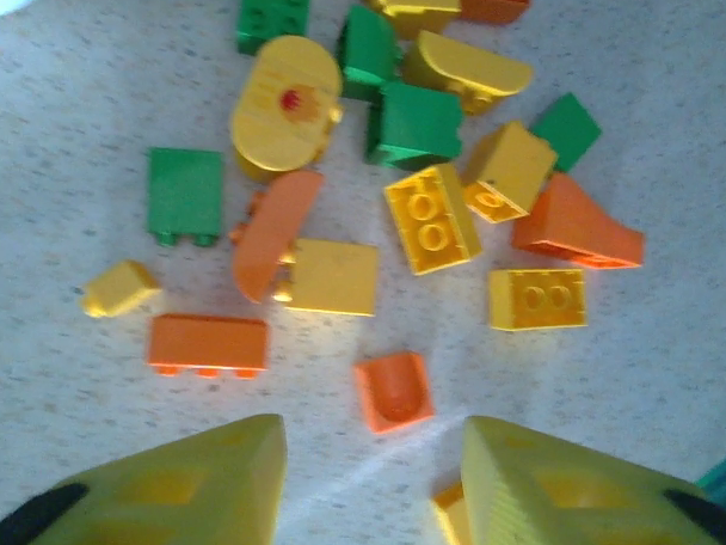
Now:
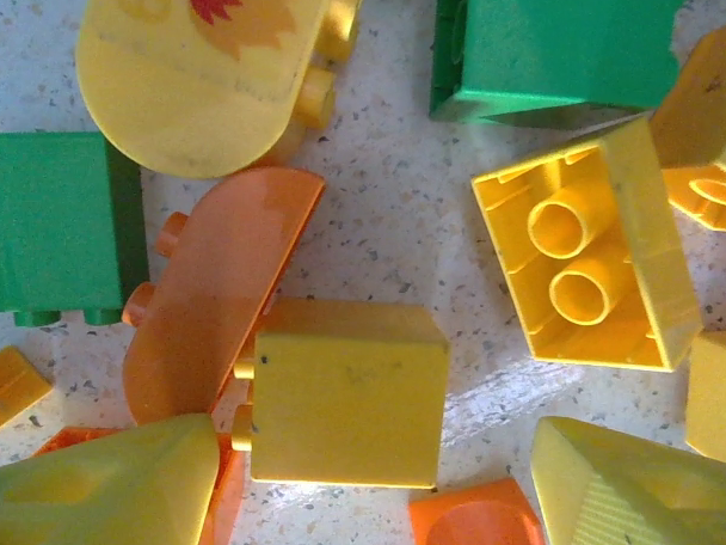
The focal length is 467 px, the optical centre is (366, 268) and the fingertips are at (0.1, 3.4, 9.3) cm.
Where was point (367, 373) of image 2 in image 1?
[343, 258]
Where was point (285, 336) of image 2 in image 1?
[309, 239]
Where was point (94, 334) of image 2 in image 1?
[188, 259]
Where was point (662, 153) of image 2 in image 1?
[463, 182]
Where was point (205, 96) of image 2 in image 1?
[281, 137]
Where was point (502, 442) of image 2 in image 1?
[401, 329]
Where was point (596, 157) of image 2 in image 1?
[435, 175]
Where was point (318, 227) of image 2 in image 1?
[312, 210]
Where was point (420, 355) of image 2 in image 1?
[365, 251]
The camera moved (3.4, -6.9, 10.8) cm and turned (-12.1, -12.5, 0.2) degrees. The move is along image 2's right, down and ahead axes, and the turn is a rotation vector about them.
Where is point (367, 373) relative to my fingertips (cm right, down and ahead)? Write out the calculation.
Match in image 1: (343, 258)
Lens distortion: small
Corrected for the turn = (343, 258) rotated by (12.1, 12.5, -0.2) degrees = (447, 156)
Parallax in y = 156 - 373 = -217 px
Pixels from centre = 156 - 268 = -112 px
Depth = (focal length × move down - pixels from centre × move ahead) / parallax = (467 × (-6.9) - (-112) × 10.8) / (-217) = (-3222.3 - (-1209.6)) / (-217) = -2012.7 / (-217) = 9.3 cm
Right of the camera = (x - centre x) × depth / focal length = (367 - 366) × 9.3 / 467 = 0.0 cm
Down from the camera = (y - centre y) × depth / focal length = (373 - 268) × 9.3 / 467 = 2.1 cm
From the fingertips = (right, down, depth) - fingertips = (0.0, 2.1, 9.3) - (0.1, 3.4, 9.3) = (-0.1, -1.3, 0.0) cm
Between the fingers? maybe
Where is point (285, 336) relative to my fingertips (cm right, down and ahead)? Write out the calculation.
Match in image 1: (309, 239)
Lens distortion: small
Corrected for the turn = (309, 239) rotated by (12.1, 12.5, -0.2) degrees = (411, 137)
Parallax in y = 137 - 336 = -199 px
Pixels from centre = 137 - 268 = -131 px
Depth = (focal length × move down - pixels from centre × move ahead) / parallax = (467 × (-6.9) - (-131) × 10.8) / (-199) = (-3222.3 - (-1414.8)) / (-199) = -1807.5 / (-199) = 9.1 cm
Right of the camera = (x - centre x) × depth / focal length = (285 - 366) × 9.1 / 467 = -1.6 cm
Down from the camera = (y - centre y) × depth / focal length = (336 - 268) × 9.1 / 467 = 1.3 cm
From the fingertips = (right, down, depth) - fingertips = (-1.6, 1.3, 9.1) - (0.1, 3.4, 9.3) = (-1.7, -2.1, -0.2) cm
Between the fingers? no
